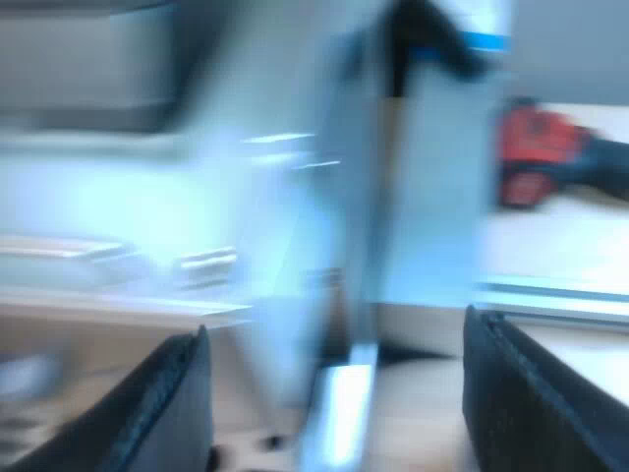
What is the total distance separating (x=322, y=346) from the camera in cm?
44.1

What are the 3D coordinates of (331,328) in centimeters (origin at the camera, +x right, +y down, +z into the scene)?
(0.6, 6.0, 44.0)

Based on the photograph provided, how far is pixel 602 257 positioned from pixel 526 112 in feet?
0.51

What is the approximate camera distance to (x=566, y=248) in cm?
53.5

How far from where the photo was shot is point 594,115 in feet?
2.08

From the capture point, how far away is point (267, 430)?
414 millimetres

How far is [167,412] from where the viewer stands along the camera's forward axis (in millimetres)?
90

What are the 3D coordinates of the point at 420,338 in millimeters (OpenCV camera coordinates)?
(74, 70, 459)

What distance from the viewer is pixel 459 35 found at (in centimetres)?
54.6

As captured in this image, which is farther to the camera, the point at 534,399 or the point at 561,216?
the point at 561,216

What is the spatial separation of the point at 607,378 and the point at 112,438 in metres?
0.47

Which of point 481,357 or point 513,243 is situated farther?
point 513,243

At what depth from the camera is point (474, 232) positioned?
0.46m

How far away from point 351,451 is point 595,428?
1.167ft

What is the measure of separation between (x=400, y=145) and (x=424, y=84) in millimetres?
80

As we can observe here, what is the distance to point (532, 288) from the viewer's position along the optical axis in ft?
1.61

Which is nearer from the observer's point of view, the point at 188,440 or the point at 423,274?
the point at 188,440
